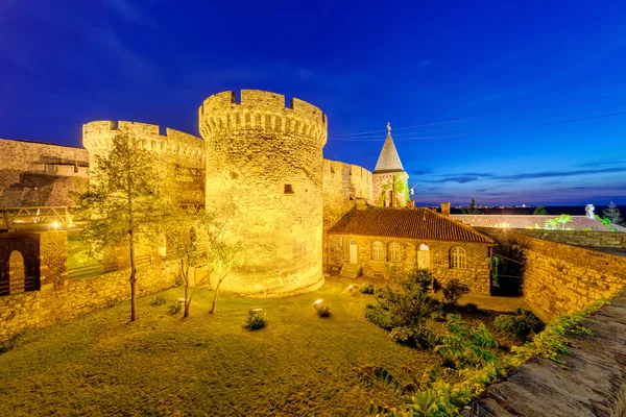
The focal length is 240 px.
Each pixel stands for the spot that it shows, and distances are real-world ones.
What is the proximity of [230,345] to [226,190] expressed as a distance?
7963 millimetres

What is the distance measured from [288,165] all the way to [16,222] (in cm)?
1446

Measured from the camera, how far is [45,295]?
10289 mm

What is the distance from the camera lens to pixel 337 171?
22734 mm

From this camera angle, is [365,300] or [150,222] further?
[365,300]

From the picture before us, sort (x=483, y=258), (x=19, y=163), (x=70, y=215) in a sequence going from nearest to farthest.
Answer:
(x=70, y=215) < (x=483, y=258) < (x=19, y=163)

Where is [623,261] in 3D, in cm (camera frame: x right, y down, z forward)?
(1024, 174, 779)

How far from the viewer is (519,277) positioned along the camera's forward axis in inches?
614

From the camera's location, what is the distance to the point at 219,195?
13.8 m

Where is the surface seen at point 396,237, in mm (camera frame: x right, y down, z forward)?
(6204, 2119, 17438)

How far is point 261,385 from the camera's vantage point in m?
6.96

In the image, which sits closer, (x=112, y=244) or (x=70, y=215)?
(x=112, y=244)

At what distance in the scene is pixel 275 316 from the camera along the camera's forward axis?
37.7 ft

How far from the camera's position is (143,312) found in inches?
458

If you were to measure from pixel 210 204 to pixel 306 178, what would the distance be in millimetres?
6087

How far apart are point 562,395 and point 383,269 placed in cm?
1681

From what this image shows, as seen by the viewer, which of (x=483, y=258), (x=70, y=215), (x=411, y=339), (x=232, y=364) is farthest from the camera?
(x=483, y=258)

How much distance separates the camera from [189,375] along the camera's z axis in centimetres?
725

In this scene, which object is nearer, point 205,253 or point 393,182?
point 205,253

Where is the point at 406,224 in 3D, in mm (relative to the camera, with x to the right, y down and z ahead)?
(7349, 1273, 18578)

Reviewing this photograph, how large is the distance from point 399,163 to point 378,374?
1198 inches

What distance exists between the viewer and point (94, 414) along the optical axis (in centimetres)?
590

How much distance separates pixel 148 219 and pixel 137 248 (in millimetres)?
6380
